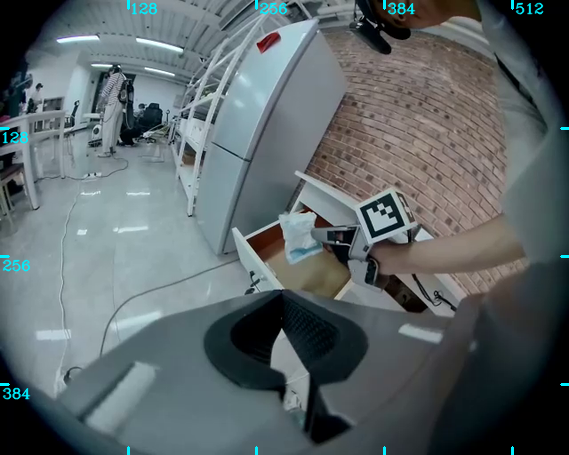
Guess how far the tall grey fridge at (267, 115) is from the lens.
48.8 centimetres
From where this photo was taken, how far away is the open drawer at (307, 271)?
43.7 centimetres
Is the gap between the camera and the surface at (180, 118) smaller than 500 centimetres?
yes
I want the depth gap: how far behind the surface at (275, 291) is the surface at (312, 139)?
68.7 centimetres
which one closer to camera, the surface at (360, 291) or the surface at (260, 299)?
the surface at (260, 299)
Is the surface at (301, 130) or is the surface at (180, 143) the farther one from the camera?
the surface at (180, 143)
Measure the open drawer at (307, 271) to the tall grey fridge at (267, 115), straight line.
66.0 centimetres
